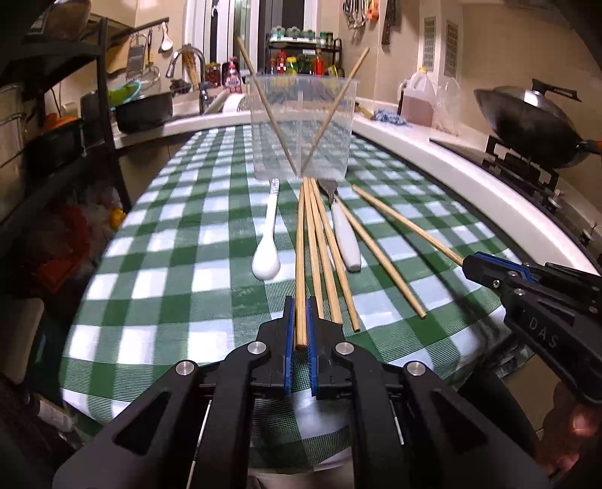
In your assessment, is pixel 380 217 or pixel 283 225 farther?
pixel 380 217

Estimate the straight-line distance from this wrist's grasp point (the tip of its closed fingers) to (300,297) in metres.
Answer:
0.023

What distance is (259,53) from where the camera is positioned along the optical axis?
986mm

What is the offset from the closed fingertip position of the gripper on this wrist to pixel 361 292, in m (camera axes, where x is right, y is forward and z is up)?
(0.046, 0.038, -0.002)

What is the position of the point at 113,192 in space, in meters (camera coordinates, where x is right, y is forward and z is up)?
(-0.708, 0.642, 0.195)

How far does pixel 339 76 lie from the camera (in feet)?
3.159

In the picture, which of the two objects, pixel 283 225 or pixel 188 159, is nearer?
pixel 283 225

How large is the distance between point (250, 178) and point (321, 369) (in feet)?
1.021

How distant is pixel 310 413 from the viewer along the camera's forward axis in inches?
3.86

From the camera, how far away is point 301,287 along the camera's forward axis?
165mm

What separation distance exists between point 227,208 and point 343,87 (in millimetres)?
224

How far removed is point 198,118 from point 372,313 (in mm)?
814

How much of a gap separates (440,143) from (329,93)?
1.022ft

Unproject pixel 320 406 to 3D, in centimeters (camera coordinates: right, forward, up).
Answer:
(1.0, 10.1, -8.6)

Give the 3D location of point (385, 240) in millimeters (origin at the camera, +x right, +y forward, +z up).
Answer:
(84, 222, 4)

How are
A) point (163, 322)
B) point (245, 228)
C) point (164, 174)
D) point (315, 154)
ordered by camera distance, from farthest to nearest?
point (164, 174) → point (315, 154) → point (245, 228) → point (163, 322)

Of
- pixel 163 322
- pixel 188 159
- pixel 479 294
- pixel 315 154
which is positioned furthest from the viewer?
pixel 188 159

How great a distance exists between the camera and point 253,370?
0.066 meters

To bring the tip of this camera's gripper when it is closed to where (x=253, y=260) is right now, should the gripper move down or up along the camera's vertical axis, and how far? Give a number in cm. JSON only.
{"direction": "up", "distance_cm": 2.2}

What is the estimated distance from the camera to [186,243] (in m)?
0.207

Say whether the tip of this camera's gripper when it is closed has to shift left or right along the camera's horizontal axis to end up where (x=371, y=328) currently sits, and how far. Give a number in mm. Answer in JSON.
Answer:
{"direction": "right", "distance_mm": 47}

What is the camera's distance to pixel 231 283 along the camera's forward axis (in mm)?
171

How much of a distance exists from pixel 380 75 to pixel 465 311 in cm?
98.6

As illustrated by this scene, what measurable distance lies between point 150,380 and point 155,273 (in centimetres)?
9.9

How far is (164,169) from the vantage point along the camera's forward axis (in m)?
0.384

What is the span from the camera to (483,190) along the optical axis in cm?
24.6

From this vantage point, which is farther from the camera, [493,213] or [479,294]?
[493,213]
